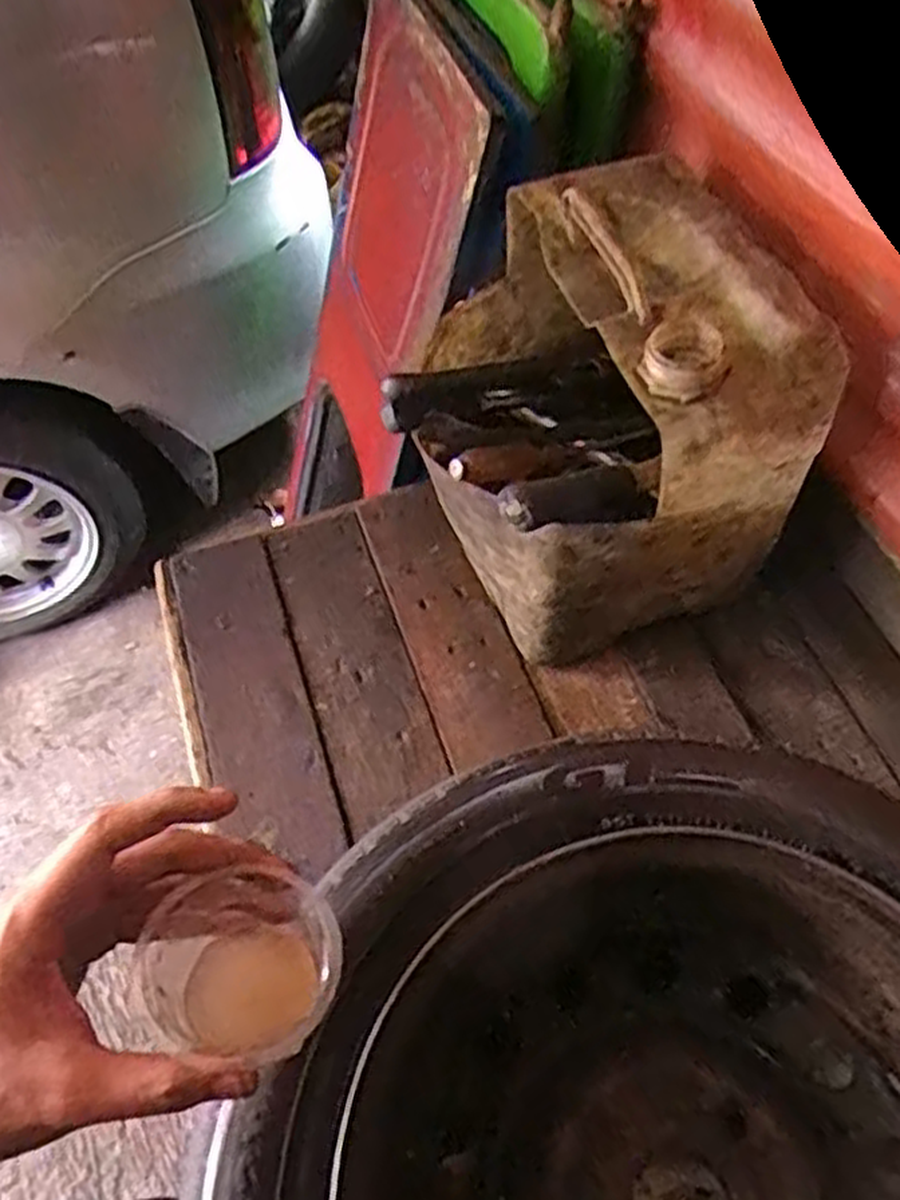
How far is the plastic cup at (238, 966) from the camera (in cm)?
34.5
